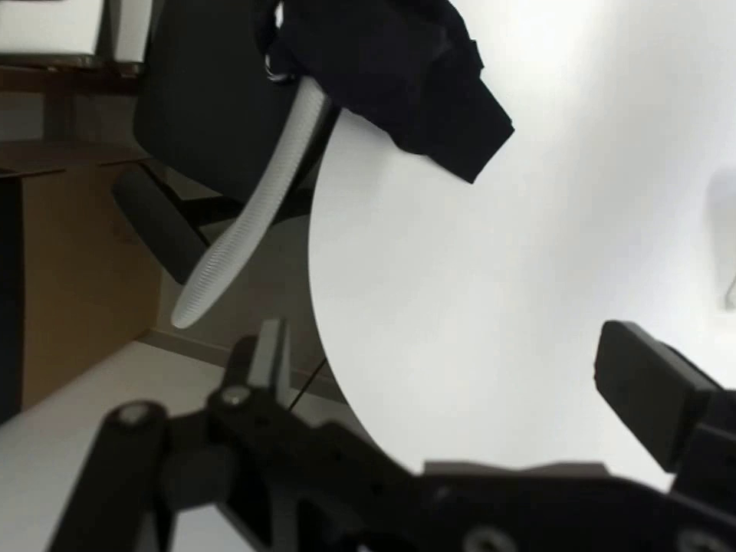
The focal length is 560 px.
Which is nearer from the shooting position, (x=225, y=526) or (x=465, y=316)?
(x=465, y=316)

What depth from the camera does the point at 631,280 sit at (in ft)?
2.473

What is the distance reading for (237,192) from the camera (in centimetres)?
106.7

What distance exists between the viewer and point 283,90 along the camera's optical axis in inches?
39.05

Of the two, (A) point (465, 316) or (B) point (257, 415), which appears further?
(A) point (465, 316)

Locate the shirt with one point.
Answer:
(395, 76)

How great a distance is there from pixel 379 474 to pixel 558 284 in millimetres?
734

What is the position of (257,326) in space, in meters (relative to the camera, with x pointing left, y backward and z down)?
(0.341, -1.723, 0.158)

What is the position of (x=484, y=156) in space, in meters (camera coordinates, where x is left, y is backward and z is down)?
(-0.152, -0.746, -0.156)

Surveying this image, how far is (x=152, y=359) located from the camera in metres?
1.688

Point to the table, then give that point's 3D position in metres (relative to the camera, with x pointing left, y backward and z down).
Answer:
(441,267), at (-0.103, -0.803, -0.011)

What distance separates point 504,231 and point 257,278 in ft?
3.451

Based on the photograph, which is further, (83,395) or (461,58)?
(83,395)

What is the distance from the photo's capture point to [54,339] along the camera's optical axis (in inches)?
50.96

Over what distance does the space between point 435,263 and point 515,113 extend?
22.4 cm

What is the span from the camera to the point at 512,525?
81 mm

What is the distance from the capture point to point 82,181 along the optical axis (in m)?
1.250

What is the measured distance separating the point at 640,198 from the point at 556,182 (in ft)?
0.330

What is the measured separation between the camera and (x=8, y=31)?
1001 mm
